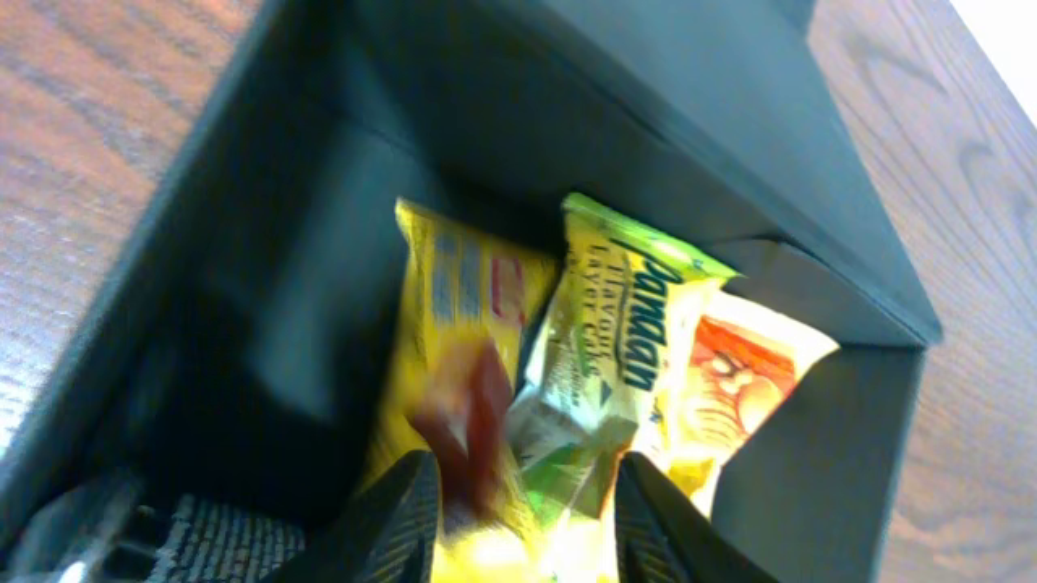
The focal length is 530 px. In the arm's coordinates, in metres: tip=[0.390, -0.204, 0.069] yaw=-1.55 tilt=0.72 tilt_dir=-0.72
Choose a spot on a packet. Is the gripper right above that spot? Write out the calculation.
Packet: at (639, 284)
Spot straight below the gripper: (431, 433)
Gap right in the image ~ 0.053 m
Gap up in the image ~ 0.039 m
Image right, in the arm's axes = (cos(yaw), sin(yaw)) = (cos(-1.55), sin(-1.55)) = (0.021, -1.000)
Image up, in the arm's axes = (-sin(yaw), cos(yaw)) = (1.000, 0.021)
Move = gap right * image right + gap up * image up = 0.053 * (0.021, -1.000) + 0.039 * (1.000, 0.021) = (0.040, -0.052) m
New position = tip + move = (0.390, -0.204) + (0.040, -0.052) = (0.430, -0.256) m
Length of the move = sqrt(0.040**2 + (-0.052)**2) = 0.066 m
Lined up (within 0.02 m)? 0.066 >= 0.02, so no
